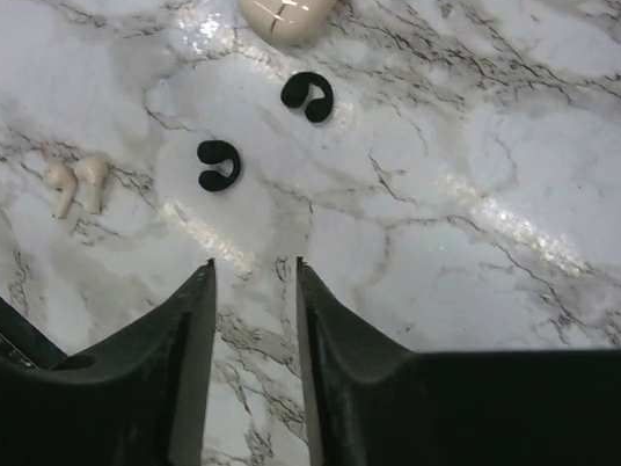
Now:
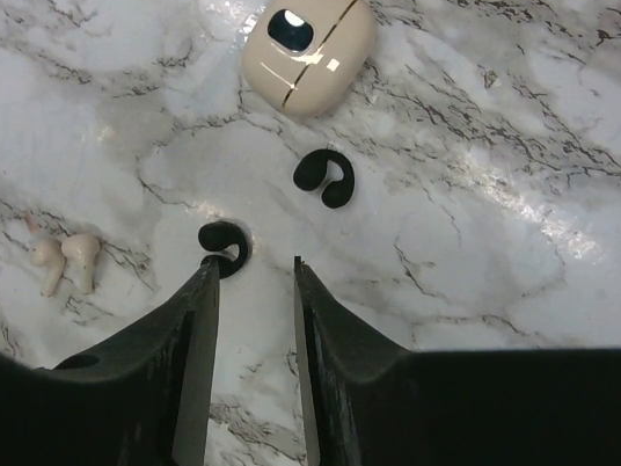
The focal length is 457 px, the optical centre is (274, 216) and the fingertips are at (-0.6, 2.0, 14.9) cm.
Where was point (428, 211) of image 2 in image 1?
[397, 125]
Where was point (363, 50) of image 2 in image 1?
out of view
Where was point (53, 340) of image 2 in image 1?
[62, 260]
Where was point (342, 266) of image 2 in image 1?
[323, 177]
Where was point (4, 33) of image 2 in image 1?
out of view
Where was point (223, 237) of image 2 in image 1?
[219, 152]
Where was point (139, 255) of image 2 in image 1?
[143, 177]
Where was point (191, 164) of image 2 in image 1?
[192, 93]
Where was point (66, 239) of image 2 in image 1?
[78, 162]
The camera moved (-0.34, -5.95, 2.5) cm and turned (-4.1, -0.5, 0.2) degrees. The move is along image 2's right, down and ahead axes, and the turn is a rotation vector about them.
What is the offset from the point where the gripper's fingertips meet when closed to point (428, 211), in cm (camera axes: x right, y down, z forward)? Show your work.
Match in image 1: (397, 125)
Lens distortion: small
With the camera's turn undone = (397, 125) rotated by (4.1, 0.5, -0.2) degrees = (403, 90)
Parallax in y = 90 - 211 = -121 px
Pixels from centre = 90 - 216 = -126 px
Depth = (focal length × move down - pixels from centre × move ahead) / parallax = (457 × (-5.95) - (-126) × 2.5) / (-121) = (-2719.15 - (-315)) / (-121) = -2404.15 / (-121) = 19.9 cm
Right of the camera = (x - centre x) × depth / focal length = (428 - 274) × 19.9 / 457 = 6.7 cm
Down from the camera = (y - centre y) × depth / focal length = (211 - 216) × 19.9 / 457 = -0.2 cm
From the fingertips = (right, down, depth) - fingertips = (6.7, -0.2, 19.9) - (-0.6, 2.0, 14.9) = (7.3, -2.2, 5.0) cm
Would closing now pinch that exact spot? no
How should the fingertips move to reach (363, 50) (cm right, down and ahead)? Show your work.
Match in image 1: out of view, so can't triangulate
Estimated depth ≈ 17.7 cm
Right of the camera = (x - centre x) × depth / focal length = (363 - 274) × 17.7 / 457 = 3.4 cm
Down from the camera = (y - centre y) × depth / focal length = (50 - 216) × 17.7 / 457 = -6.4 cm
From the fingertips = (right, down, depth) - fingertips = (3.4, -6.4, 17.7) - (-0.6, 2.0, 14.9) = (4.0, -8.4, 2.8) cm
Would closing now pinch that exact spot? no
